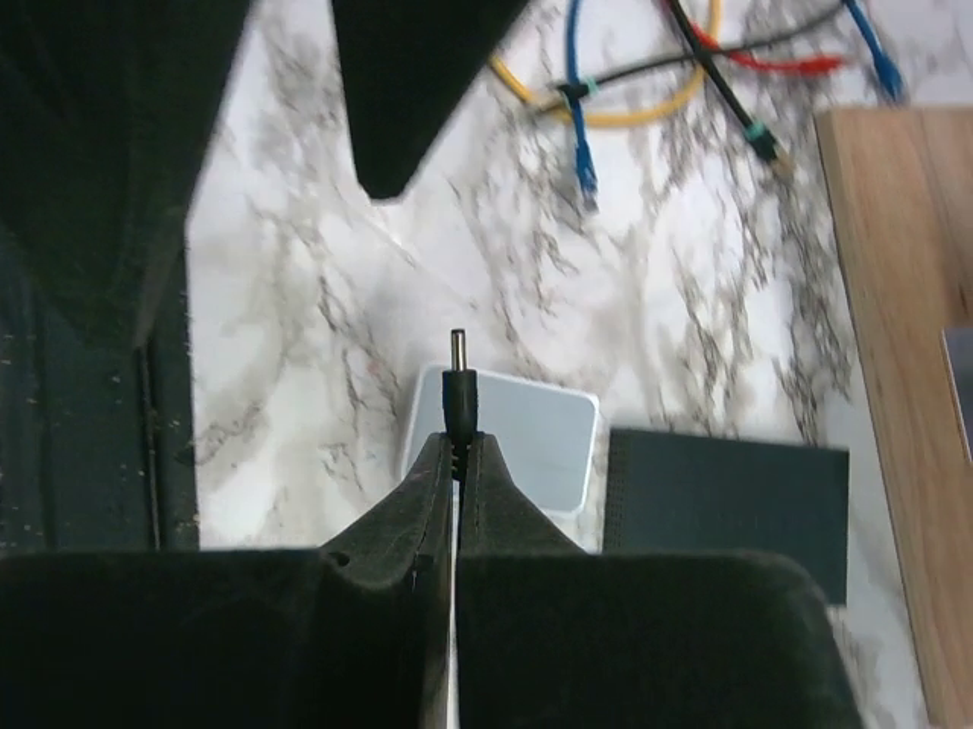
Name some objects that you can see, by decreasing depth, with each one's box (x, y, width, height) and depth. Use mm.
- blue ethernet cable: [844, 0, 61, 103], 441 mm
- wooden board: [818, 109, 155, 618], 432 mm
- red cable: [693, 24, 154, 52], 414 mm
- black cable: [667, 0, 125, 176], 403 mm
- yellow cable: [491, 0, 231, 129], 374 mm
- black cable: [538, 0, 307, 112], 351 mm
- black notebook: [604, 430, 244, 174], 340 mm
- blue ethernet cable: [566, 0, 31, 210], 339 mm
- black cable: [442, 330, 37, 162], 136 mm

